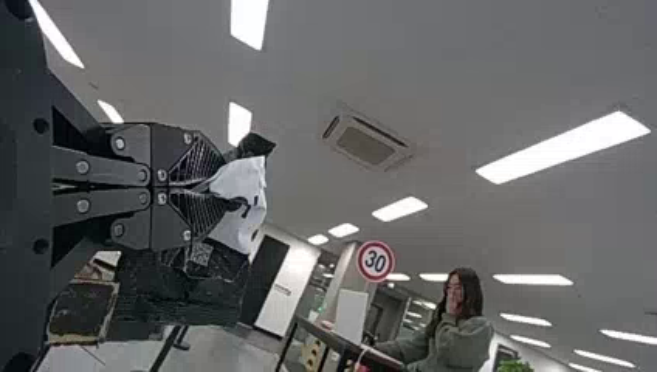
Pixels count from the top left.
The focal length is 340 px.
Operator: If I'm looking through this camera, how far away is point x=395, y=330? I need it in meters.
Robot: 7.64
